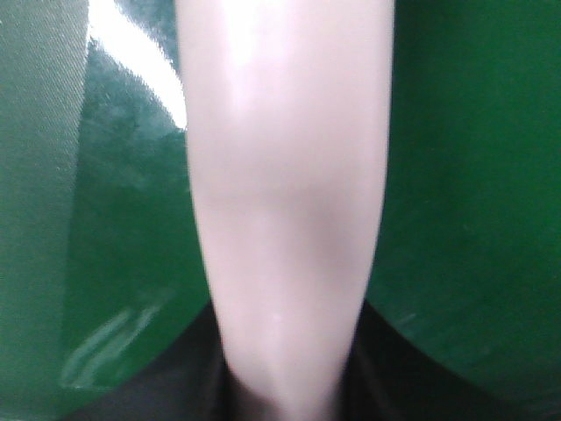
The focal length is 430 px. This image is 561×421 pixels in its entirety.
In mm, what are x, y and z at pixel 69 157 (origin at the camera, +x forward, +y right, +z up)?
(205, -99, 17)

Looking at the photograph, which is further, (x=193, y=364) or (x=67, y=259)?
(x=67, y=259)

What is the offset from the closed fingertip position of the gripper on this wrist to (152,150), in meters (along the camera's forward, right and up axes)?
(0.084, -0.060, 0.051)

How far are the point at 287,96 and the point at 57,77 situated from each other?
0.17 meters

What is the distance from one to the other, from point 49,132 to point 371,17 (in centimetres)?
17.7

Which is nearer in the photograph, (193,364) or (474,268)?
(193,364)

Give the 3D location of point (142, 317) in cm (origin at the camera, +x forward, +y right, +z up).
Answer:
(21.9, -7.0, -6.2)

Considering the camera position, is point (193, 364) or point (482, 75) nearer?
point (193, 364)

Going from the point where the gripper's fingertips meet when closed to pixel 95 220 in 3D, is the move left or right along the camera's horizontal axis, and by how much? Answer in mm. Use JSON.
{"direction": "left", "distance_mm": 89}

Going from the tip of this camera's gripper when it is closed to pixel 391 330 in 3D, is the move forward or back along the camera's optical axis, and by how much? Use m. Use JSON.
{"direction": "back", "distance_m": 0.030}

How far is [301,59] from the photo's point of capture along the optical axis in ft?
0.23

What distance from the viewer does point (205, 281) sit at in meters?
0.22

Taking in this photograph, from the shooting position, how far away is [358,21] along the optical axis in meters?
0.07

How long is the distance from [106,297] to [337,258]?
0.17m

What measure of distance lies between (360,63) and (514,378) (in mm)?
219

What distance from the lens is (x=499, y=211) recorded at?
21.0 cm

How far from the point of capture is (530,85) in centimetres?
19.9

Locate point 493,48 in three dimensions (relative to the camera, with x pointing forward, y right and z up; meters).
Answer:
(0.197, 0.096, 0.066)

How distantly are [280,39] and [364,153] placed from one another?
2.5 cm

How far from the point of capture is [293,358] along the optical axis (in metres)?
0.08

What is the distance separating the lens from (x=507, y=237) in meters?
0.21

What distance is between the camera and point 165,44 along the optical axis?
19.5cm

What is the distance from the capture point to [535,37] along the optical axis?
0.20 metres

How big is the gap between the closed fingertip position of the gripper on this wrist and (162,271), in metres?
0.11
